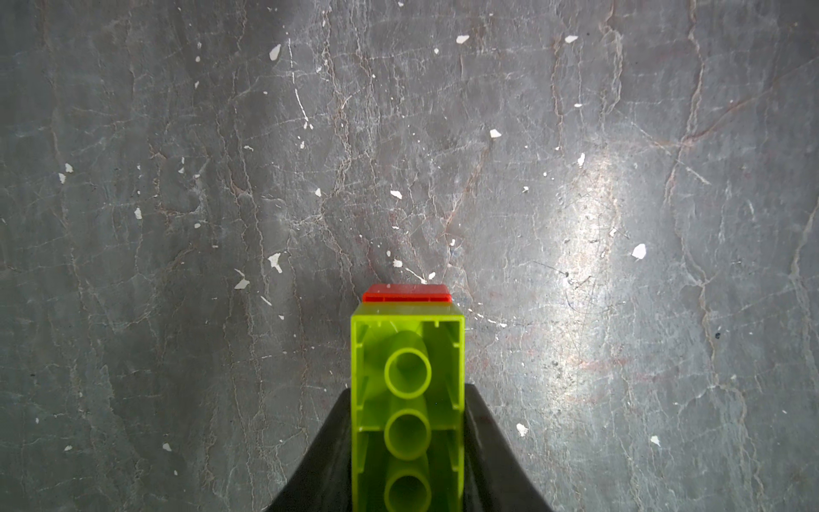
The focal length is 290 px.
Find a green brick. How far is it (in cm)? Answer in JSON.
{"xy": [408, 336], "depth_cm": 8.1}
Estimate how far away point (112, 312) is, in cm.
17.8
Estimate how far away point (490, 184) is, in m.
0.156
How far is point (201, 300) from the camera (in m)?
0.173
